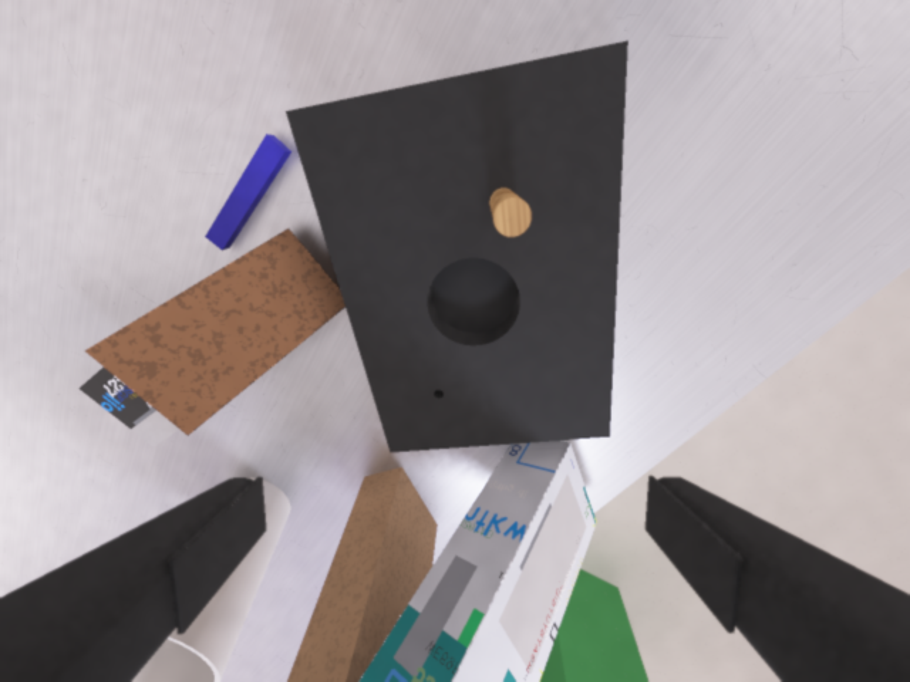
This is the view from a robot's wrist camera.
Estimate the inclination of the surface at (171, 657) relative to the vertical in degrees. 6°
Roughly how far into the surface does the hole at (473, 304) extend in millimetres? 17 millimeters
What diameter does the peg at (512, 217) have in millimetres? 12 millimeters
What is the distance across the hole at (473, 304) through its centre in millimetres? 48 millimeters
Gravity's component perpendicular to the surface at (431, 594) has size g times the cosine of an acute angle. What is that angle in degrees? 90°
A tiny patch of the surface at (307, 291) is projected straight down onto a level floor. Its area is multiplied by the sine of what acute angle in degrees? 40°
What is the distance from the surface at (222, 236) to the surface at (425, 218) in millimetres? 125 millimeters
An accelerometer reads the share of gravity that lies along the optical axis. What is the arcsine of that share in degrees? 63°
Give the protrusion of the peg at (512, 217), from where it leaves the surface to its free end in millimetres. 54 millimeters
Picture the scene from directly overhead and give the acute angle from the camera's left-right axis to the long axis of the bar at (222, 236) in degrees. 46°
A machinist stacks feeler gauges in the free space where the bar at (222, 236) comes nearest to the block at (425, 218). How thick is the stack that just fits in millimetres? 19 millimeters
